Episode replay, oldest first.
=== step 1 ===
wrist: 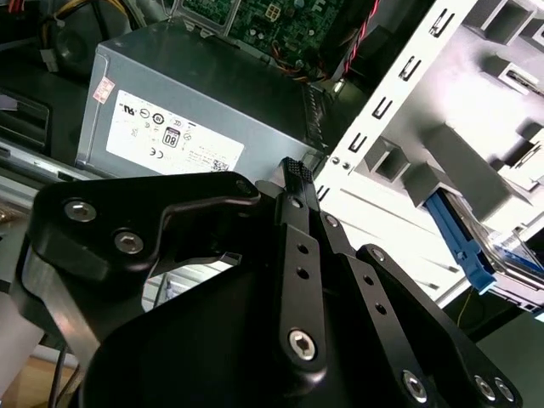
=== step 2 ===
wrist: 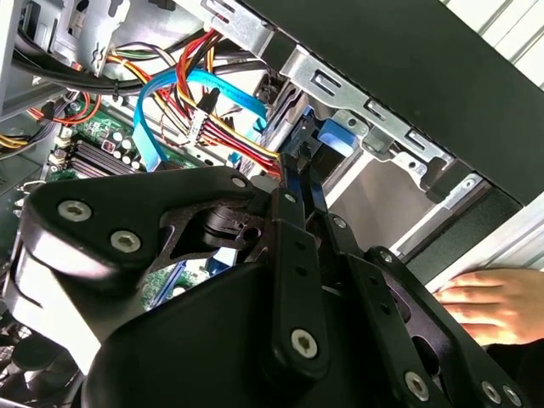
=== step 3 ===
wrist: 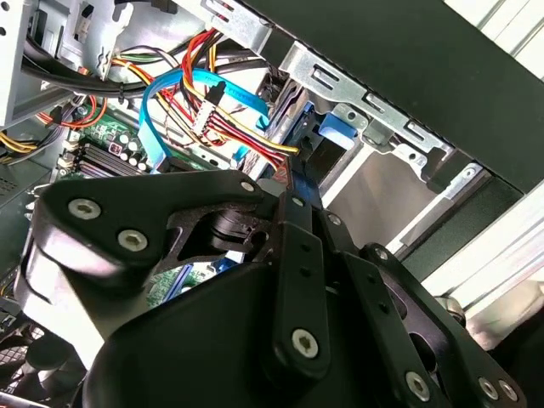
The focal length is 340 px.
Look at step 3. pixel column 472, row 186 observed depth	15.4 cm
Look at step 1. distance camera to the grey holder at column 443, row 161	32.5 cm
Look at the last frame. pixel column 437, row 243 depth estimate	16.6 cm
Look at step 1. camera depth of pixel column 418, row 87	33.0 cm
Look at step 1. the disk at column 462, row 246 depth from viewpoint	29.0 cm
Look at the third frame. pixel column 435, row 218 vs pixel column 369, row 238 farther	pixel column 369, row 238
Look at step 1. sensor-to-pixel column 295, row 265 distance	8.6 cm
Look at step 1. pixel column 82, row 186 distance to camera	8.0 cm
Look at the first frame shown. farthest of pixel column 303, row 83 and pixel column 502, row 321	pixel column 502, row 321
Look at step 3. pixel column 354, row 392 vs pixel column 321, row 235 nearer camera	pixel column 354, row 392
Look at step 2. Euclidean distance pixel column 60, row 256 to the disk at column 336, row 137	11.5 cm
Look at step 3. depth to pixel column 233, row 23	12.6 cm
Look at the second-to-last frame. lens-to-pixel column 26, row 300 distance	7.6 cm
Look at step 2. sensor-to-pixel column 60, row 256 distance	6.6 cm
